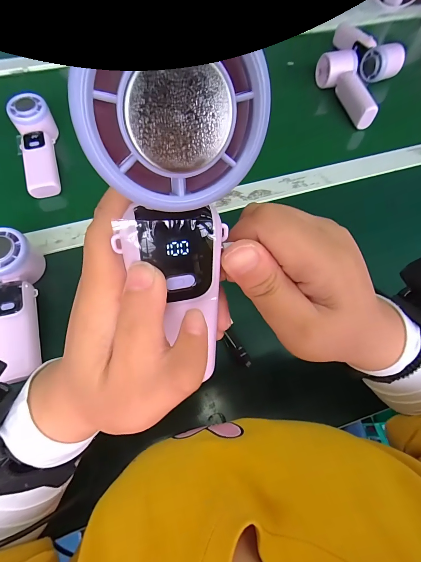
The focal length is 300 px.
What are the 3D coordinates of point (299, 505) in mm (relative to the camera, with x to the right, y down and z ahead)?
(55, 140, 187)

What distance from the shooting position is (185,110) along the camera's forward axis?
0.268ft

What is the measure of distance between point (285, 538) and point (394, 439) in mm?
154

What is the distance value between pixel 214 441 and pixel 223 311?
0.130 m

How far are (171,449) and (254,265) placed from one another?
0.584 feet

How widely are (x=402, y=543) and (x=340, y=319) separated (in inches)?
4.94

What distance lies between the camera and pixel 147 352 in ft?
0.367

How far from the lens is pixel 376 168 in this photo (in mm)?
497

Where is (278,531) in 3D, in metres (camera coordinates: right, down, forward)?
(0.040, 0.148, 0.177)

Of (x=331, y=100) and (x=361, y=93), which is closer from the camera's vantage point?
(x=361, y=93)

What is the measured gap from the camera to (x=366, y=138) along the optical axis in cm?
85.2

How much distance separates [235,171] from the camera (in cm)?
9.6

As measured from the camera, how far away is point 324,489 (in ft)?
0.633

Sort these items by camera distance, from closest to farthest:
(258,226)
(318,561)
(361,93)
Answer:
1. (258,226)
2. (318,561)
3. (361,93)

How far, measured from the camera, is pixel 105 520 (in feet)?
0.621

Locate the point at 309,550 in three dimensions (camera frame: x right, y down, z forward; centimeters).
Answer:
(5.5, 14.9, 16.6)

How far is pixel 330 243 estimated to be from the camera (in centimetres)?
13.3

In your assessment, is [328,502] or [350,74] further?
[350,74]

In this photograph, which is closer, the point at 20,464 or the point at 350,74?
the point at 20,464

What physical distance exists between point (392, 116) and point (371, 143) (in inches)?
3.32

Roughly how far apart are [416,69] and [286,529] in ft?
3.184

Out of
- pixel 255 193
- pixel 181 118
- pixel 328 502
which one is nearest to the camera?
pixel 181 118

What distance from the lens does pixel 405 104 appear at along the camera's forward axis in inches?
28.86
